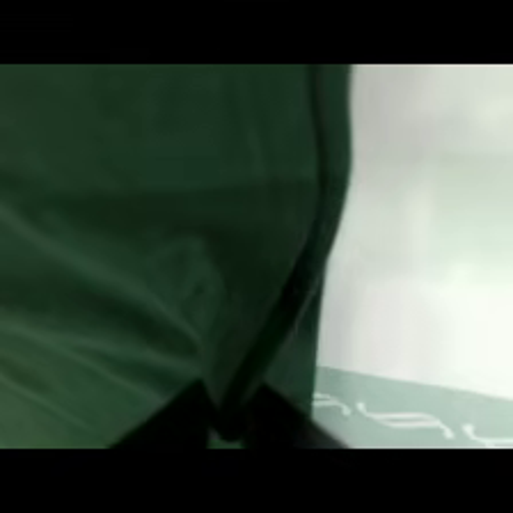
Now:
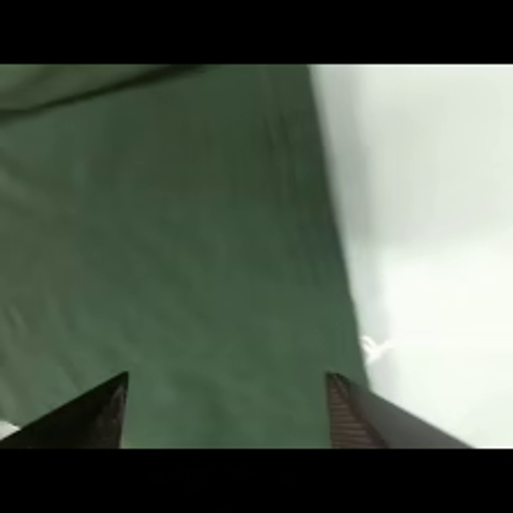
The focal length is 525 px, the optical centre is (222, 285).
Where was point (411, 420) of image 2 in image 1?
on the gripper
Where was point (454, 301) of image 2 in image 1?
out of view
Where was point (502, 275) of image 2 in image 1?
out of view
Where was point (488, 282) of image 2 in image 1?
out of view
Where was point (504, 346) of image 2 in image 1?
out of view
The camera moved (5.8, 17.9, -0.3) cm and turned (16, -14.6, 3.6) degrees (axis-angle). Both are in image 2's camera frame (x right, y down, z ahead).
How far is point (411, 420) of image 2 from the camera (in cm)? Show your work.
Same point in image 1: it moves with the camera, so can't triangulate
Depth by eye ≈ 15.0 cm
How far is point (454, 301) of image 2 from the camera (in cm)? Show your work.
Same point in image 1: out of view, so can't triangulate
Depth by eye ≈ 19.1 cm
